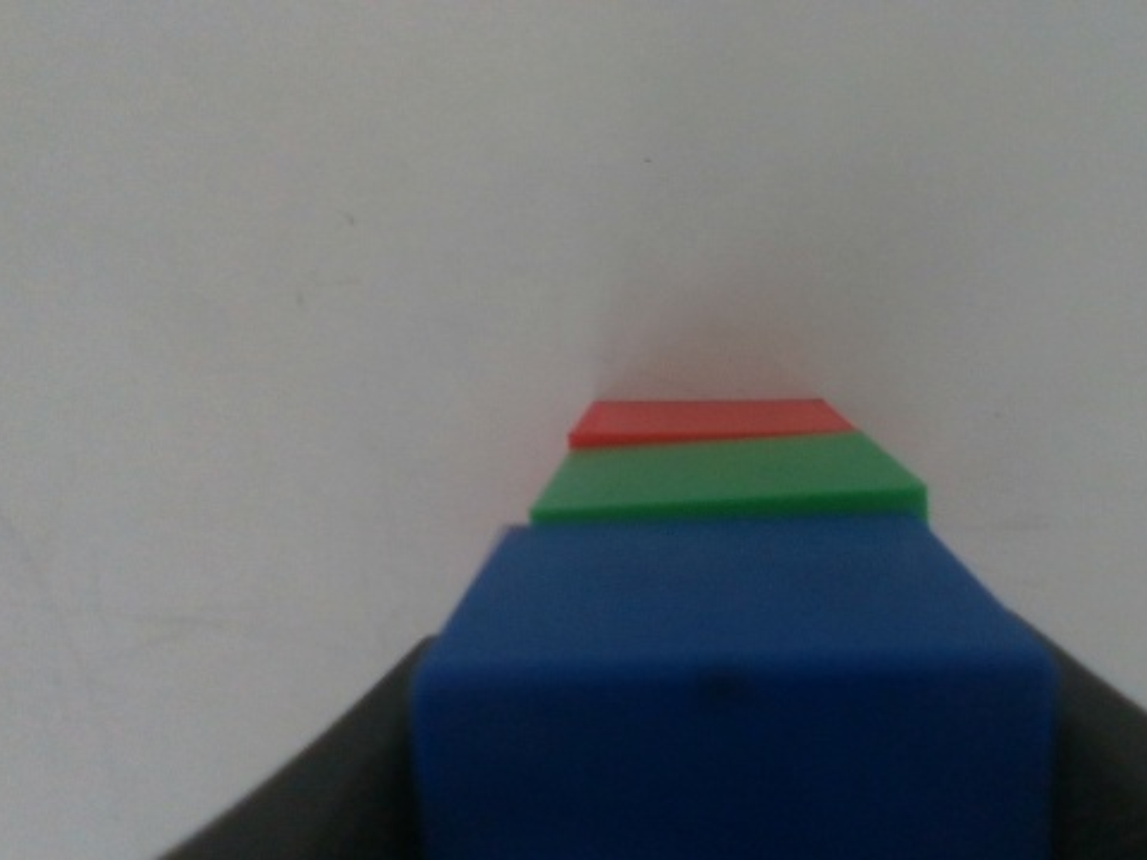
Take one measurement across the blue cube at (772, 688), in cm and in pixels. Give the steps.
Real size ~ 5.8 cm
Opposite edges: (414, 688), (1055, 688)
Size in pixels = 1055 - 414 = 641 px
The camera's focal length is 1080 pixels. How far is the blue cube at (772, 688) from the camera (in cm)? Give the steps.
Distance = focal length * real size / size in pixels = 1080 * 5.8 / 641 = 9.8 cm
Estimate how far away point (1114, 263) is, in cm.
23.7
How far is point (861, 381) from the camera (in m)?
0.236
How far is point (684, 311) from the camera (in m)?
0.232
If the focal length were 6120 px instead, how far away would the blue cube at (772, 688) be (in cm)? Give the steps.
Distance = focal length * real size / size in pixels = 6120 * 5.8 / 641 = 55.4 cm
